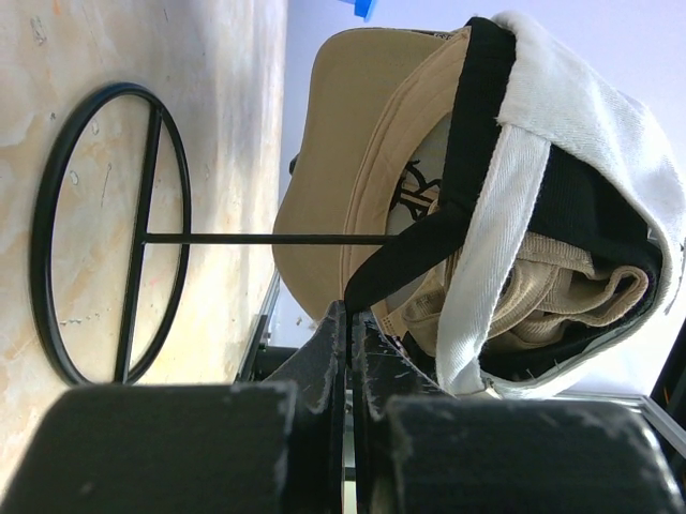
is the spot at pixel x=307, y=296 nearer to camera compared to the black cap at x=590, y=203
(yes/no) No.
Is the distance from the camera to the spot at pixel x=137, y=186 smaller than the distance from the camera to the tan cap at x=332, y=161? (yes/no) Yes.
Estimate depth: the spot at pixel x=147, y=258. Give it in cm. Its depth is about 22.1 centimetres.
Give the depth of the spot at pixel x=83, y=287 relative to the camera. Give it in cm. That's 16.3 centimetres.
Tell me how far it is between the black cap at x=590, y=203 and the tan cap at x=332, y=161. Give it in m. The distance is about 0.148 metres.
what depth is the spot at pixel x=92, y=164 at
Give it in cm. Its depth is about 16.2 centimetres.
